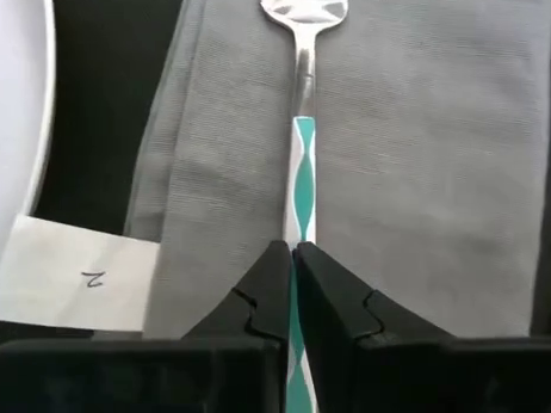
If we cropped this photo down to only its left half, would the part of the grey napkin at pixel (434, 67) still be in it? no
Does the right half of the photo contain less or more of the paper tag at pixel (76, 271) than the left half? less
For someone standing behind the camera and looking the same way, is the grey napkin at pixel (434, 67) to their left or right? right
